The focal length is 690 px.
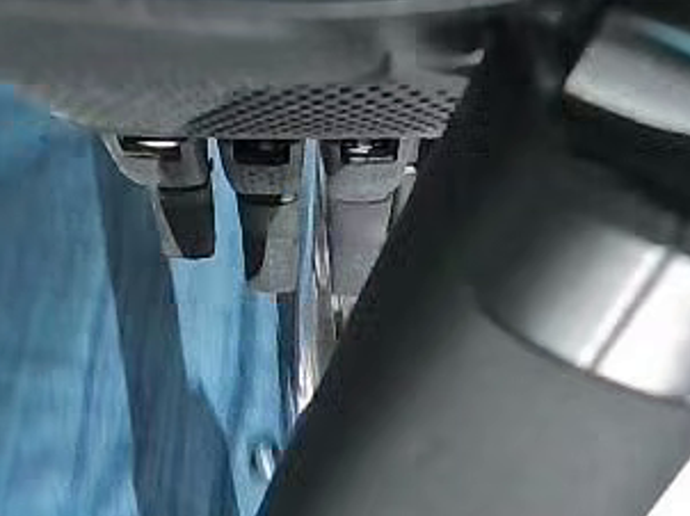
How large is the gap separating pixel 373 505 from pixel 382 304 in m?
0.018

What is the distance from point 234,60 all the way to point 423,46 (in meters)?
0.016

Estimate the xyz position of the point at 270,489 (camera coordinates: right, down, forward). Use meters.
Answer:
(-0.008, 0.025, 0.071)

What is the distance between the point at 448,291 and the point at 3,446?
31.3cm

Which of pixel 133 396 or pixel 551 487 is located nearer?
pixel 551 487

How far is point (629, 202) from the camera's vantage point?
52 mm

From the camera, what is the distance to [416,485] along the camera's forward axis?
5.9 cm

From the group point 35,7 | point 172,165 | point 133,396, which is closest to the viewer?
point 35,7

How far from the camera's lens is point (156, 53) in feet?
0.200

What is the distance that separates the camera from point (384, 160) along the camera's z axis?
0.450 feet

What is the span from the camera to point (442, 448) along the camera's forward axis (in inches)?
2.28

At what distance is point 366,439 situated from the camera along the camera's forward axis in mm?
60

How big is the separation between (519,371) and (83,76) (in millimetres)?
47

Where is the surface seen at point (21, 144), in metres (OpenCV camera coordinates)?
(-0.194, -0.066, 0.418)

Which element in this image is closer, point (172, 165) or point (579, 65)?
point (579, 65)

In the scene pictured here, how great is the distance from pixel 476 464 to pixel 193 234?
11.7 centimetres

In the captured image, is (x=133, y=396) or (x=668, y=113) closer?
(x=668, y=113)

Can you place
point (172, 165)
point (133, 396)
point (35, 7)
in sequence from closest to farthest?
point (35, 7)
point (172, 165)
point (133, 396)

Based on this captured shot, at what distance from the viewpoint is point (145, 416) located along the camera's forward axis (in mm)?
332

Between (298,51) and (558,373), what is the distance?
0.113ft

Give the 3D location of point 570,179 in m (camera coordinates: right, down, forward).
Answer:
(0.016, -0.005, 0.053)

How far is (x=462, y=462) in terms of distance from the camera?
0.058 metres

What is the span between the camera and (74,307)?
1.164ft
